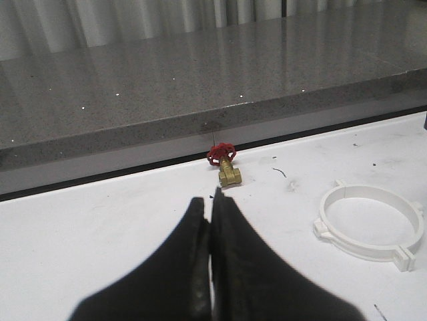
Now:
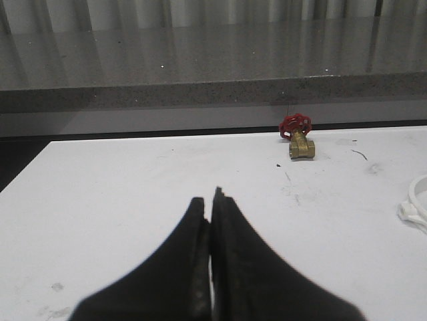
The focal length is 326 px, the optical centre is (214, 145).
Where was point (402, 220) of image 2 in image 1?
[317, 237]
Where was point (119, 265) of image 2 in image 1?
out of view
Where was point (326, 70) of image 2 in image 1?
[241, 96]
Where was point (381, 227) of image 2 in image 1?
[301, 248]
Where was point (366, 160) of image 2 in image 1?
[285, 177]
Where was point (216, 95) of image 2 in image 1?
[143, 135]
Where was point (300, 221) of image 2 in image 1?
hidden
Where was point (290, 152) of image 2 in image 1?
[220, 181]
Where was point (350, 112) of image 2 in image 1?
[268, 130]
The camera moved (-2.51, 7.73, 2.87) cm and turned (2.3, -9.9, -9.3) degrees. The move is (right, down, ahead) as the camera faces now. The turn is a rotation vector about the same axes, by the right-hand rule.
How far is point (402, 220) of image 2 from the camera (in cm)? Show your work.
Same point in image 1: (317, 237)
Lens distortion: small
With the camera's turn undone = (317, 237) rotated by (-2.3, 9.9, 9.3) degrees = (366, 280)
Disparity in y = 280 - 220 = 60 px
Pixels from centre = 280 - 145 = 135 px
Depth = (focal length · move down - pixels from centre · move ahead) / disparity = (326 · 7.73 - 135 · 2.87) / 60 = (2519.98 - 387.45) / 60 = 2132.53 / 60 = 35.5 cm
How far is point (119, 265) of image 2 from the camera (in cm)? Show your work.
Same point in image 1: out of view, so can't triangulate
Depth by eye ≈ 32.6 cm
